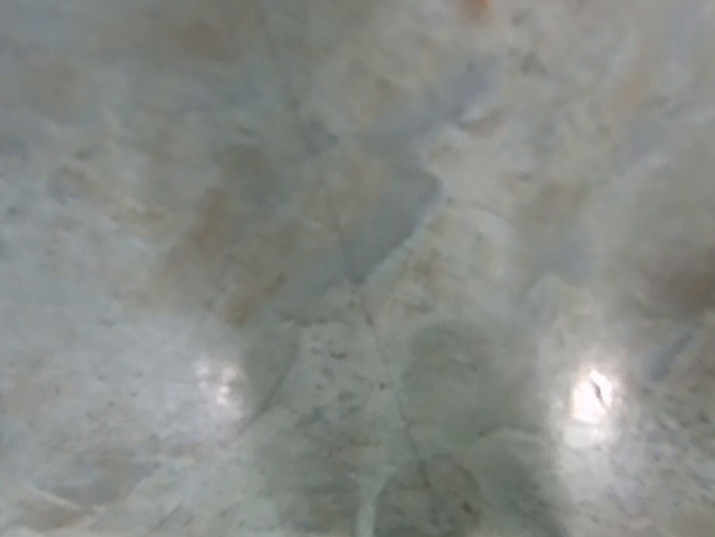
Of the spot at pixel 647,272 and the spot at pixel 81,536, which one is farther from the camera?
the spot at pixel 81,536

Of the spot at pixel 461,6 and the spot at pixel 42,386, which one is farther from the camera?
the spot at pixel 42,386

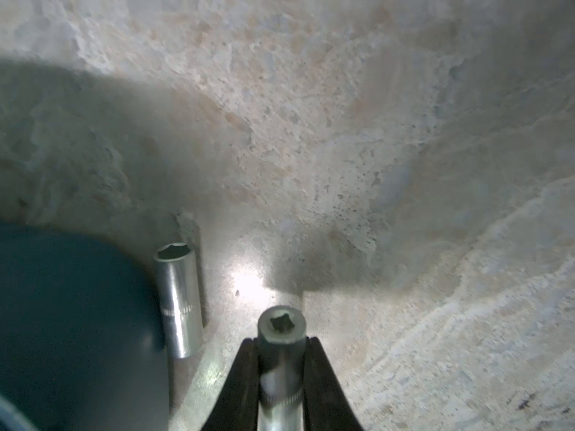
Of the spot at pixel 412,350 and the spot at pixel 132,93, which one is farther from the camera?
the spot at pixel 412,350

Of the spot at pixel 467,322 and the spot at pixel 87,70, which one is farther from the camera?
the spot at pixel 467,322

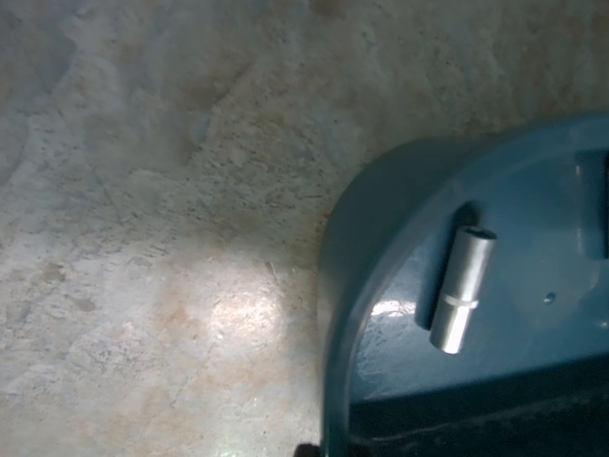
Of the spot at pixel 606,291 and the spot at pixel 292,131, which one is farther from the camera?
the spot at pixel 606,291

